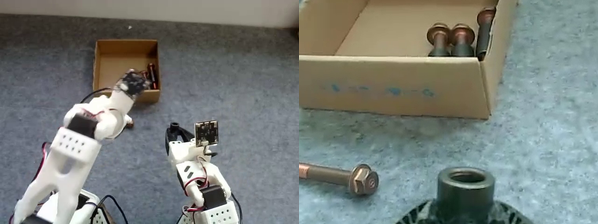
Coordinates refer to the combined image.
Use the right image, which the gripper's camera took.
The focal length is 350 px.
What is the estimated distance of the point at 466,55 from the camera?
268 mm

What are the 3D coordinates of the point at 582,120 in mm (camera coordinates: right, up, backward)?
(87, -5, -224)

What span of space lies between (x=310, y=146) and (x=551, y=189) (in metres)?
0.171

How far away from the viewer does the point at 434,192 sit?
8.42 inches

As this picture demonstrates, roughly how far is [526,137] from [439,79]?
67 mm

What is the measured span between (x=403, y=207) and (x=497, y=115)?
8.7 cm

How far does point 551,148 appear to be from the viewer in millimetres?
215

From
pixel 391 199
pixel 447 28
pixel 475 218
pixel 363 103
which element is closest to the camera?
pixel 475 218

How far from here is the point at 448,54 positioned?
10.90 inches

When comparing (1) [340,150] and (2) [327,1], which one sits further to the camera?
(2) [327,1]

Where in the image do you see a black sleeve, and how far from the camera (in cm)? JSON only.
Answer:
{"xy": [466, 185], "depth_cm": 10.4}

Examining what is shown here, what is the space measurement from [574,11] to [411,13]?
147mm

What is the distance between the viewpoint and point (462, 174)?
11.4 centimetres

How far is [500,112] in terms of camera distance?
0.803ft

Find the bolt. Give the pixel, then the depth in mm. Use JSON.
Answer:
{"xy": [330, 174], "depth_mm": 229}

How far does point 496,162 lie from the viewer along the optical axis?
0.218 m

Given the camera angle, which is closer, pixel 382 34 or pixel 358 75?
pixel 358 75

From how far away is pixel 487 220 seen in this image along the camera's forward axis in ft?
0.353

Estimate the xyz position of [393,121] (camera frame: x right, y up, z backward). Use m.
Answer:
(-0.039, -0.007, -0.261)
